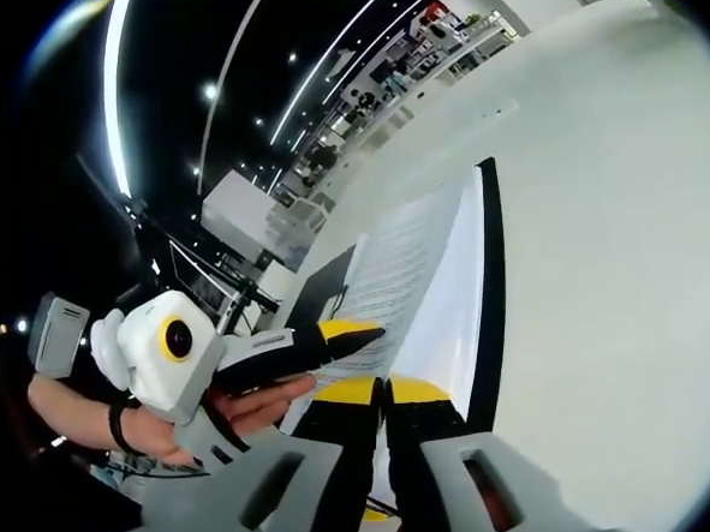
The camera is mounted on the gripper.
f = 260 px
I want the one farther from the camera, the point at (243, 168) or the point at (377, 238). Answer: the point at (243, 168)
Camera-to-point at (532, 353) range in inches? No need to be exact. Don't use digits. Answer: four inches
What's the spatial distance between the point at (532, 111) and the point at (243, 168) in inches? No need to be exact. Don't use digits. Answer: two hundred eighteen inches
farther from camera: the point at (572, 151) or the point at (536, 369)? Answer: the point at (572, 151)
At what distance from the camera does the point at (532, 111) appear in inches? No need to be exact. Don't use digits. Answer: eight inches
